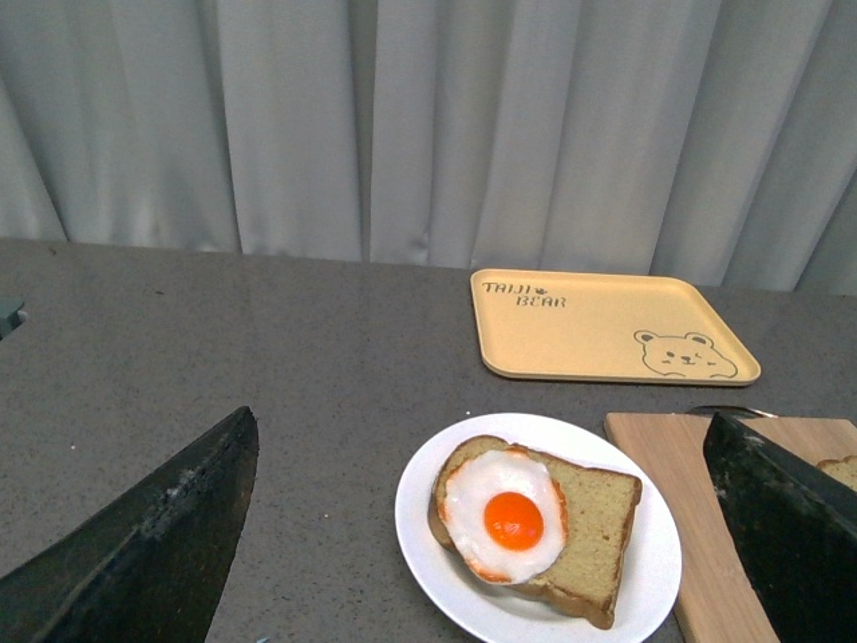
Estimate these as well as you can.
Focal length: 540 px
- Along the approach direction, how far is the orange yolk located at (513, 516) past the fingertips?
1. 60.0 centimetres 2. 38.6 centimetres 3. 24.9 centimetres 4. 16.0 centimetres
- 4. 16.0 centimetres
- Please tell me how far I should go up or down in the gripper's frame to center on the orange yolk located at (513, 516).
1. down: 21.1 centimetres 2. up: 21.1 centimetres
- 1. down: 21.1 centimetres
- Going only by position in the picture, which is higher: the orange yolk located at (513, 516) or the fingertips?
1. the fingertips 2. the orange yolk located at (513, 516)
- 1. the fingertips
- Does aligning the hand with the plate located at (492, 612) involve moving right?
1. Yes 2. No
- 1. Yes
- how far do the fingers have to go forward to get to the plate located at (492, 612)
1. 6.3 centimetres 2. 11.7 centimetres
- 2. 11.7 centimetres
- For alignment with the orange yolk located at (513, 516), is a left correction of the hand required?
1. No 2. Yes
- 1. No
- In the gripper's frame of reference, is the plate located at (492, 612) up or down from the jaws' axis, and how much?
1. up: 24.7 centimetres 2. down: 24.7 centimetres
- 2. down: 24.7 centimetres
